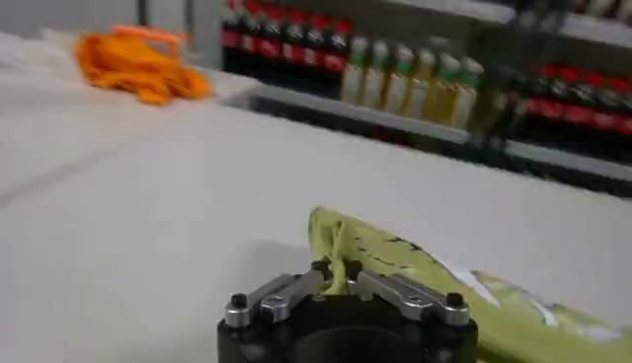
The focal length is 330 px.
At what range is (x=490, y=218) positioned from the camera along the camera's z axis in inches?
16.22

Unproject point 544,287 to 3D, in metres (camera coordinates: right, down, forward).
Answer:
(0.218, 0.098, 0.309)

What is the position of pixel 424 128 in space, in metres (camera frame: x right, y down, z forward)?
(0.348, -0.185, 1.058)

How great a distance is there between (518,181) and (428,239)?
1.032 feet

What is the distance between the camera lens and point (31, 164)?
13.13 inches

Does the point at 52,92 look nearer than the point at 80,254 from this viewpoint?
No

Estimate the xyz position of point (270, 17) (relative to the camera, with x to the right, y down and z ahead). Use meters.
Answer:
(-0.152, -0.548, 1.054)

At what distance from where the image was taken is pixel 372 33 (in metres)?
1.255

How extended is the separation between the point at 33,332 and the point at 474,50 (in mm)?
1344

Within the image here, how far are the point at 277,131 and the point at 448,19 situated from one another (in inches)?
39.62

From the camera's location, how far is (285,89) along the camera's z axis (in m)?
1.081

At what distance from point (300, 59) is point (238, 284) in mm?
950

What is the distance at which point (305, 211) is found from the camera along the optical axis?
13.74 inches

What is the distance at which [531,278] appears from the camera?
1.042 ft

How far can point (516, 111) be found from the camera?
0.921 meters

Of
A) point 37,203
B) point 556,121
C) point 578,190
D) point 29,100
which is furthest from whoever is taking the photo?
point 556,121

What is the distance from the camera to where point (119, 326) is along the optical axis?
19.8 centimetres

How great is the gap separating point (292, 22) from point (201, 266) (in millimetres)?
989

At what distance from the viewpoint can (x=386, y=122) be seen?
1.077 meters

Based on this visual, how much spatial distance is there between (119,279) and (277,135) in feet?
1.131

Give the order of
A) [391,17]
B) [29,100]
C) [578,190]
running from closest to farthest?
[29,100]
[578,190]
[391,17]

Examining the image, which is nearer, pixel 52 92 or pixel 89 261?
pixel 89 261

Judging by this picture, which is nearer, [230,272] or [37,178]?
[230,272]
